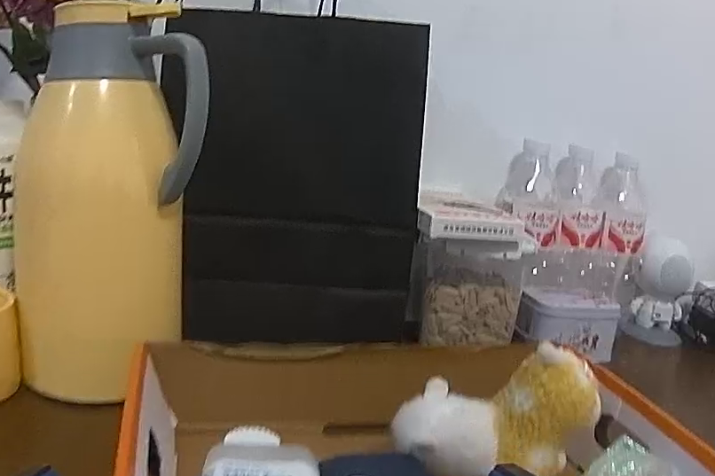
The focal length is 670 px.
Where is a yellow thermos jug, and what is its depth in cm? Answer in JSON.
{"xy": [102, 168], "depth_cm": 46.4}
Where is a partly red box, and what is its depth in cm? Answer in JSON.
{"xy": [329, 401], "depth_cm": 48.4}
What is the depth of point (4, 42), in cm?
58.2
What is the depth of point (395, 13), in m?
0.679
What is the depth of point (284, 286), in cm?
64.3
